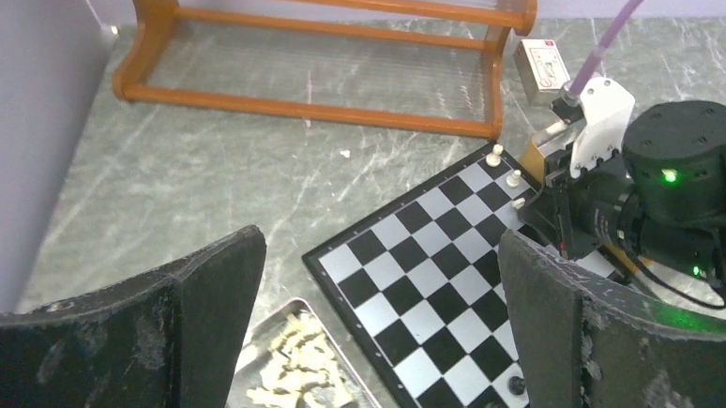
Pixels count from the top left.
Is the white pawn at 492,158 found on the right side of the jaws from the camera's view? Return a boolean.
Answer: true
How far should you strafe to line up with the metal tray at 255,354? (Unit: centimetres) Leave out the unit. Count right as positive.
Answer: -12.5
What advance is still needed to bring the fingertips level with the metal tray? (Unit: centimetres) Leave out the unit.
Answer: 3.2
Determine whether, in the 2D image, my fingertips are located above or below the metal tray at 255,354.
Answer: above
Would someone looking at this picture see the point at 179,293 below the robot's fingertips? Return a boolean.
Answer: true
